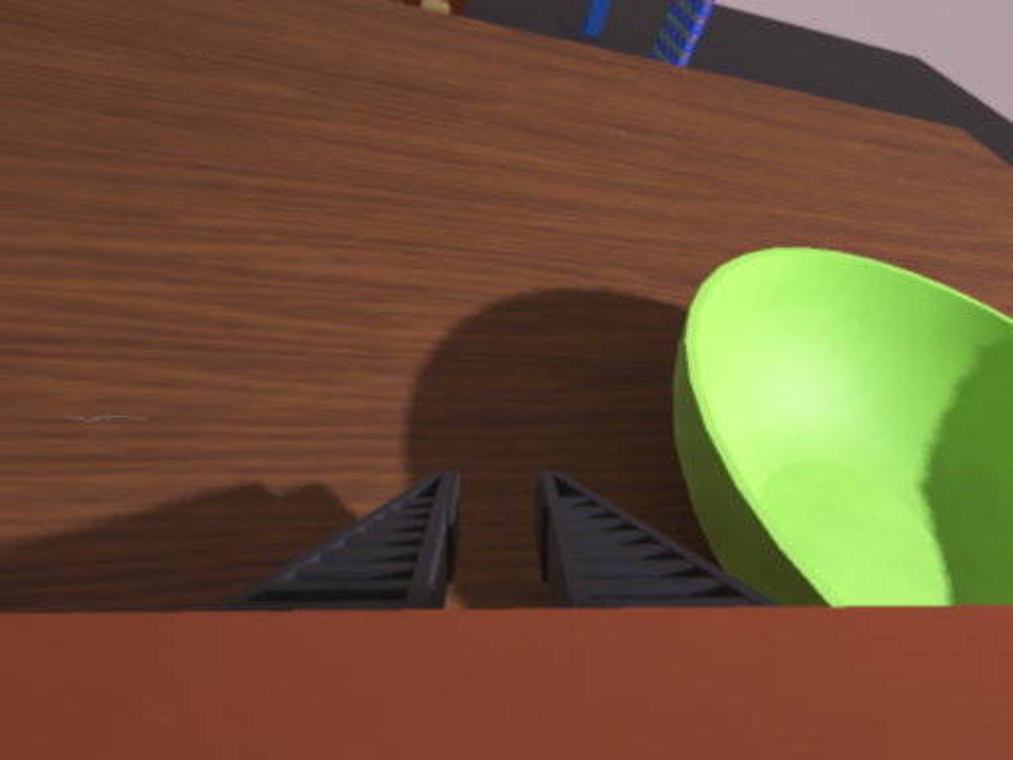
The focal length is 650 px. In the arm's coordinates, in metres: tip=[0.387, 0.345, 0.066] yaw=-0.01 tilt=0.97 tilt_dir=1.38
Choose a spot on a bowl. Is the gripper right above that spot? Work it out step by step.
Bowl: at (849, 432)
Where the gripper would land if lowered vertically: (461, 580)
Gap right in the picture: about 0.147 m
Gap up in the picture: about 0.073 m
Picture right, in the arm's axes = (cos(yaw), sin(yaw)) = (cos(-0.01), sin(-0.01)) = (1.000, -0.010)
Picture up, in the arm's axes = (-sin(yaw), cos(yaw)) = (0.010, 1.000)
Move = gap right * picture right + gap up * picture up = 0.147 * (1.000, -0.010) + 0.073 * (0.010, 1.000) = (0.148, 0.072) m
New position = tip + move = (0.387, 0.345) + (0.148, 0.072) = (0.535, 0.417) m
Length of the move = sqrt(0.148^2 + 0.072^2) = 0.165 m
Lined up (within 0.02 m)? 0.165 >= 0.02, so no
